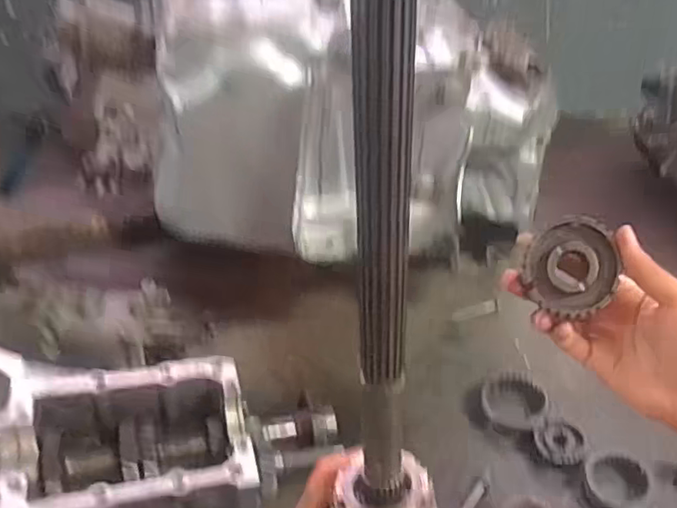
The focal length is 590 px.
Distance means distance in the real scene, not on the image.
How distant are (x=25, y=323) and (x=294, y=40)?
408 mm

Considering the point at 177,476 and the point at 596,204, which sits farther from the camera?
the point at 596,204

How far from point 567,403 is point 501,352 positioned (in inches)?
4.44

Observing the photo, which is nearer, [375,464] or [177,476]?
[375,464]

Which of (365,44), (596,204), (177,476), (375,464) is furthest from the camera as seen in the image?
(596,204)

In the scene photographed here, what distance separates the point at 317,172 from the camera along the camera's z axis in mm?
629

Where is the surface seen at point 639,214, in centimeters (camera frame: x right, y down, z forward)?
(60.4, -8.1, 110.9)

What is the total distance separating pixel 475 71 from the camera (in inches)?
26.37

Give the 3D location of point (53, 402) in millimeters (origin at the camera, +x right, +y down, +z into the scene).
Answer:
(-233, 131, 537)

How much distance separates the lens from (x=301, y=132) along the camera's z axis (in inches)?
23.47

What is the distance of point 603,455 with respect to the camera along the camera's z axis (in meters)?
0.559

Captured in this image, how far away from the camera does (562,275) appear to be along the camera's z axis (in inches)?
15.17

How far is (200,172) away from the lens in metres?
0.641

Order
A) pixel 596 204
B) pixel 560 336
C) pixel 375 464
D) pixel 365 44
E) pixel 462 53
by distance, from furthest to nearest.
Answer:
pixel 596 204 → pixel 462 53 → pixel 560 336 → pixel 375 464 → pixel 365 44

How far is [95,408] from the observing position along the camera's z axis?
56.0 centimetres

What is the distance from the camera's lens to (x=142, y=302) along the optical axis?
670 mm

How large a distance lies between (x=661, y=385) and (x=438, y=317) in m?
0.409

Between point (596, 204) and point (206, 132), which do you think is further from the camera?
point (596, 204)

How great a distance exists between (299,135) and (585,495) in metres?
0.460

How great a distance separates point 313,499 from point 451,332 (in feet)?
1.481

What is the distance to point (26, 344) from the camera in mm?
690

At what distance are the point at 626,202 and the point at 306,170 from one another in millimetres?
798

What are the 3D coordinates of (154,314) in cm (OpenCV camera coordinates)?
(-19.3, 7.2, 69.1)
